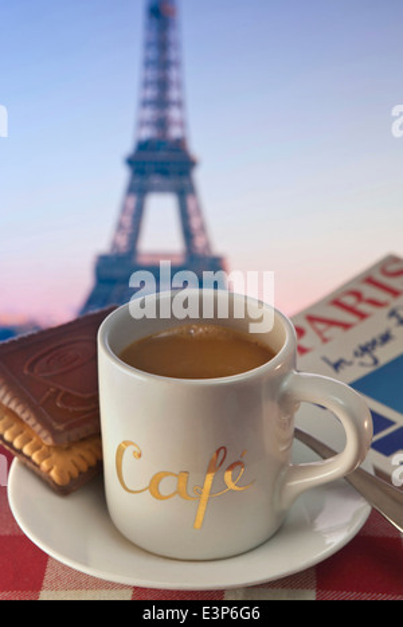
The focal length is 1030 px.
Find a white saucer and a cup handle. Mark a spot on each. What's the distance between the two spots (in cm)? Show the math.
White saucer: at (145, 569), depth ≈ 33.6 cm
Cup handle: at (348, 420), depth ≈ 33.2 cm
Difference across the image ≈ 8.2 cm
Depth difference = 33.6 - 33.2 = 0.4 cm
Total distance = sqrt(difference across the image^2 + depth difference^2) = sqrt(8.2^2 + 0.4^2) = 8.2 cm
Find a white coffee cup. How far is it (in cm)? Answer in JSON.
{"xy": [211, 441], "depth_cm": 32.8}
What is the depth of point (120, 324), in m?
0.36
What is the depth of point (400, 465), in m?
0.41
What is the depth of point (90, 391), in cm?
38.7
